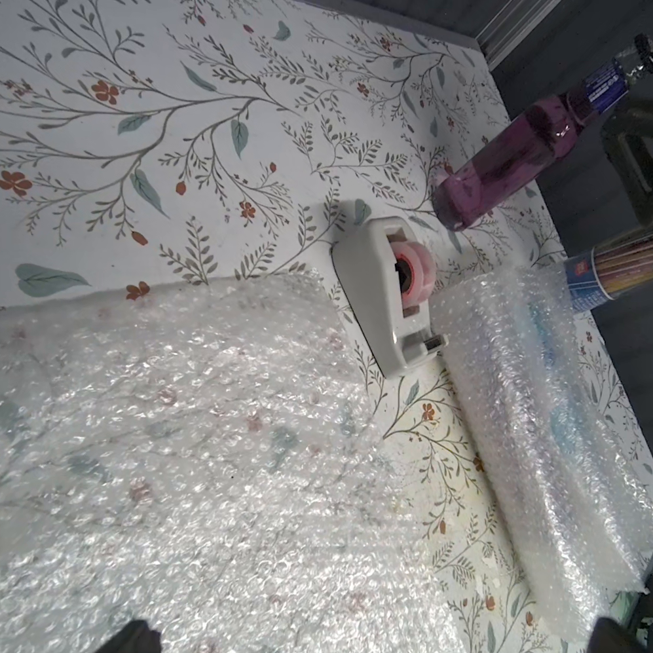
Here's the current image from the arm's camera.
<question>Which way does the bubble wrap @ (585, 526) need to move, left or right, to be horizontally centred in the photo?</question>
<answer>left</answer>
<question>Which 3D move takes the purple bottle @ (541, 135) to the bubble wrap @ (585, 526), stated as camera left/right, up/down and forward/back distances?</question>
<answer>right by 37 mm / down by 323 mm / back by 3 mm</answer>
